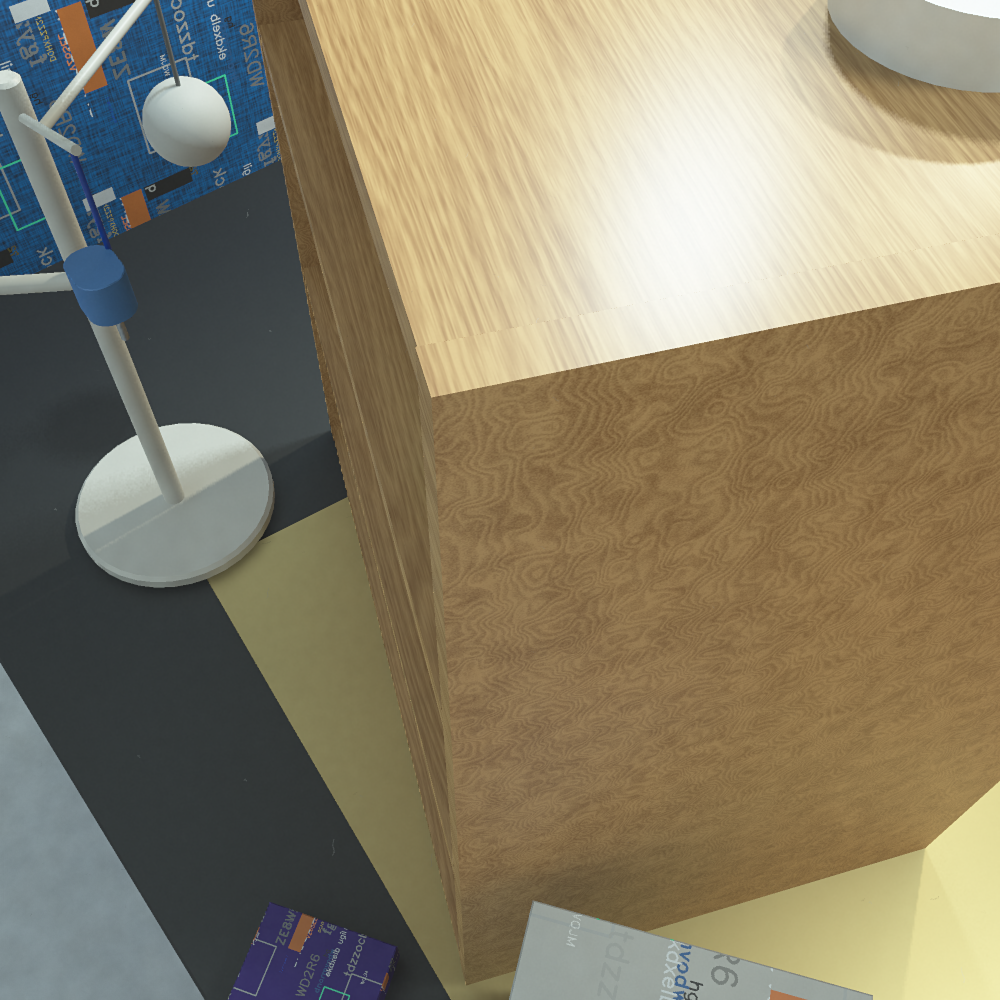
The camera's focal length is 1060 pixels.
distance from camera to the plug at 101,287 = 53.2 cm
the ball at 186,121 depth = 68.0 cm
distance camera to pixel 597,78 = 26.4 cm
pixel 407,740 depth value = 74.1 cm
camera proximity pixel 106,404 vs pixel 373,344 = pixel 373,344
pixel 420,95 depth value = 25.9 cm
